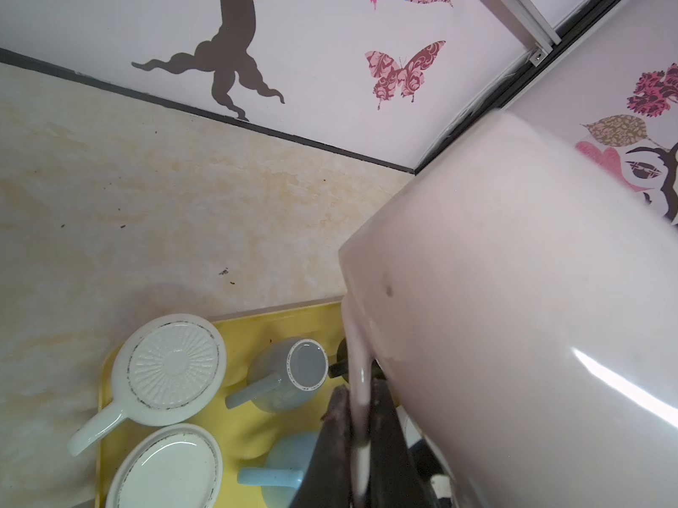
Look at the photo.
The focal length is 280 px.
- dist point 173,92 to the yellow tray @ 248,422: 524 mm.
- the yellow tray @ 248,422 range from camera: 369 mm.
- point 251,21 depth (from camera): 466 mm.
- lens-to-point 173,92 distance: 518 mm.
